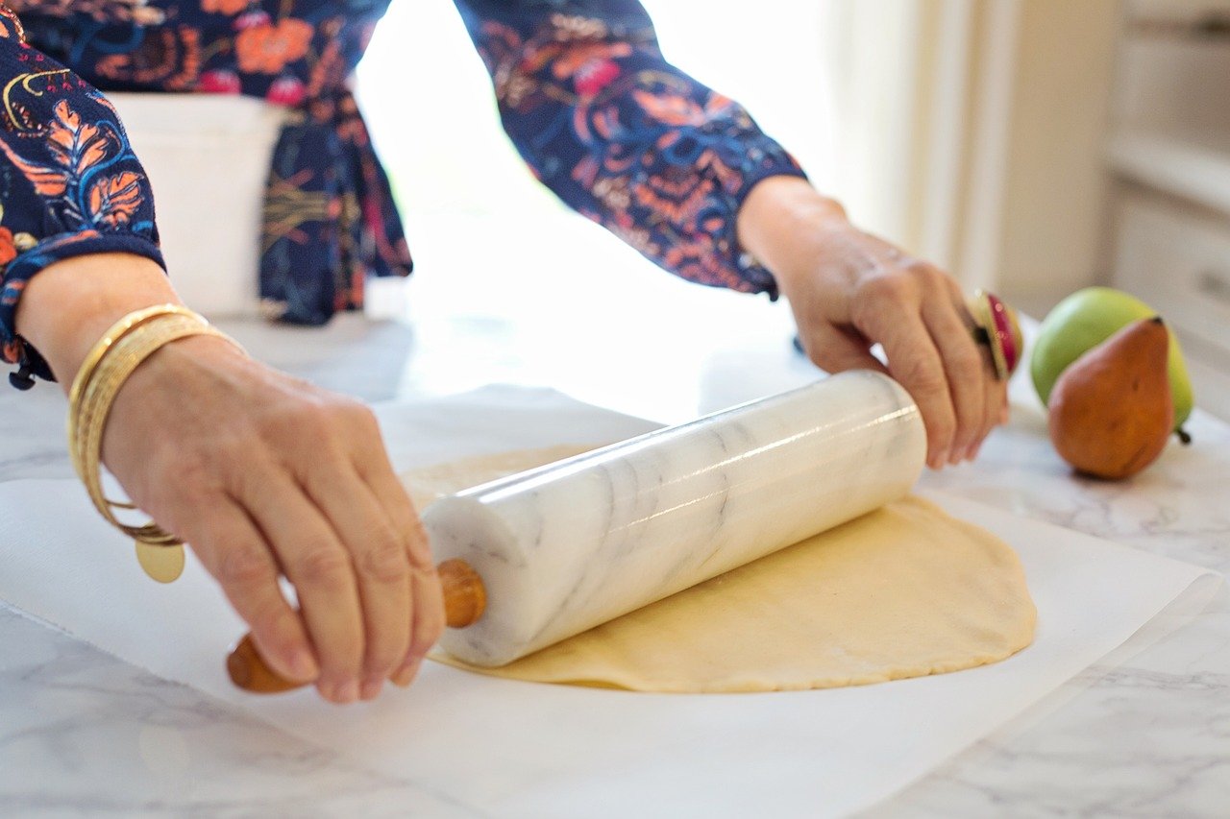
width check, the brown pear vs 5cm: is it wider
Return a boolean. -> true
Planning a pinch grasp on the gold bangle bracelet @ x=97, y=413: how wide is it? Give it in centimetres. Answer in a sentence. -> The real-world width of the gold bangle bracelet @ x=97, y=413 is close to 6.5cm.
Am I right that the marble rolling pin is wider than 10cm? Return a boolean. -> false
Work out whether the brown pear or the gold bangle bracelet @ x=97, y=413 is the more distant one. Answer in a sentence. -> Between the gold bangle bracelet @ x=97, y=413 and the brown pear, the one that lies farther from the camera is the brown pear.
